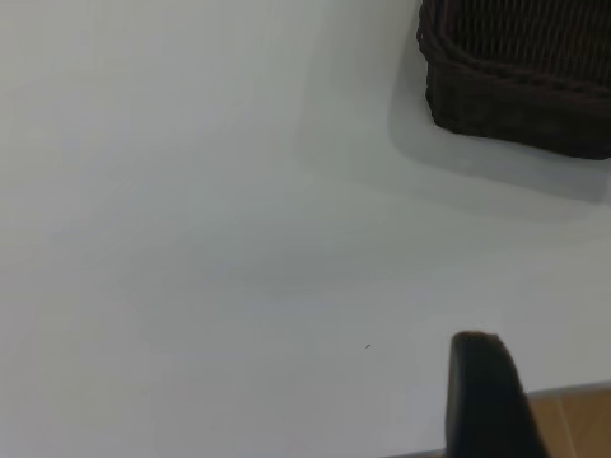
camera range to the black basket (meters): 0.544
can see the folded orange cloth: False
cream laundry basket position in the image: Cream laundry basket not visible
